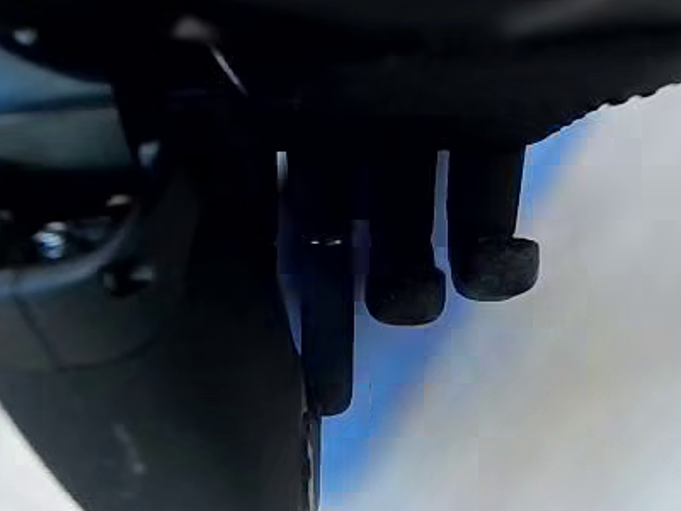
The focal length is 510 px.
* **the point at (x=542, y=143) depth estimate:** 14.5cm
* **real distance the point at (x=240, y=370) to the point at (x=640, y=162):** 13.2cm
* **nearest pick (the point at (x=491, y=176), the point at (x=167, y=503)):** the point at (x=167, y=503)
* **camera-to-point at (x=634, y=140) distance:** 14.1cm
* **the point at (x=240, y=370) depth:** 6.1cm
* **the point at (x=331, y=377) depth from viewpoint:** 11.6cm
